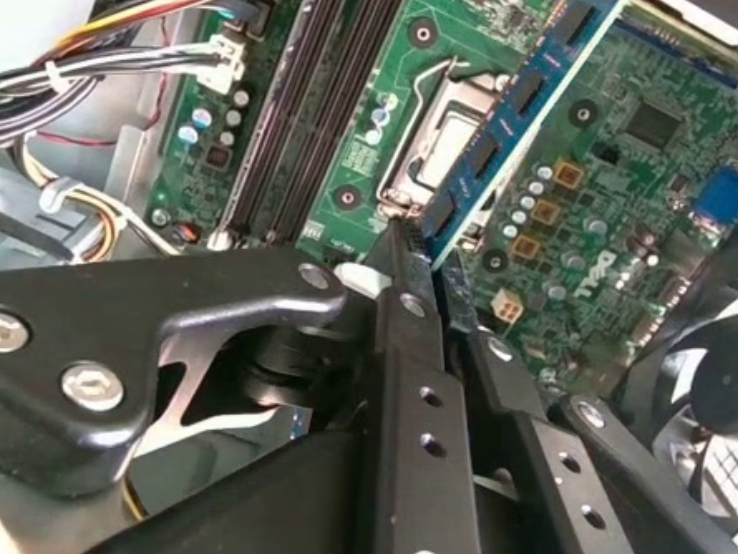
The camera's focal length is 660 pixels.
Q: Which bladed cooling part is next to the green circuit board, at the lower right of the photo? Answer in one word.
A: Fan
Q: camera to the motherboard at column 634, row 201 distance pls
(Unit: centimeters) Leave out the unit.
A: 29.5
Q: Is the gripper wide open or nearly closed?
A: Nearly closed
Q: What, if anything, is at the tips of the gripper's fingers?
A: A blue memory stick
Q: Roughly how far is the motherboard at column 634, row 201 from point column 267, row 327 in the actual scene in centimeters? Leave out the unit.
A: 23.3
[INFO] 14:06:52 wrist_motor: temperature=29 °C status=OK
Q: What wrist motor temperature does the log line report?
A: The log line reports a wrist motor temperature of 29 °C.
